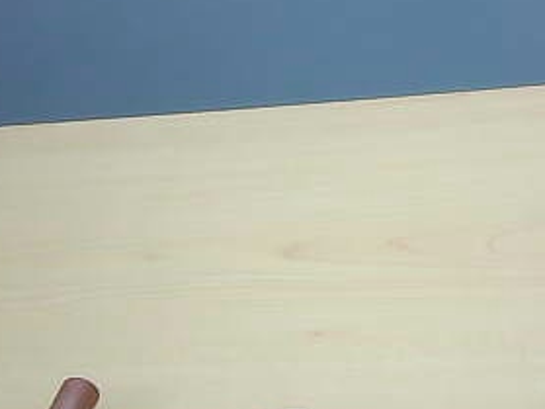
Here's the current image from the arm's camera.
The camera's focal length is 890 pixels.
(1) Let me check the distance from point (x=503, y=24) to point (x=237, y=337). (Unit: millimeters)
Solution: 1454 mm
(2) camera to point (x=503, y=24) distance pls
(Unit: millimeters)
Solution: 1806 mm
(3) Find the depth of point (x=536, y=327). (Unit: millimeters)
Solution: 466 mm
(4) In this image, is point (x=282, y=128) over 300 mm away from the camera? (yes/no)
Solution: Yes
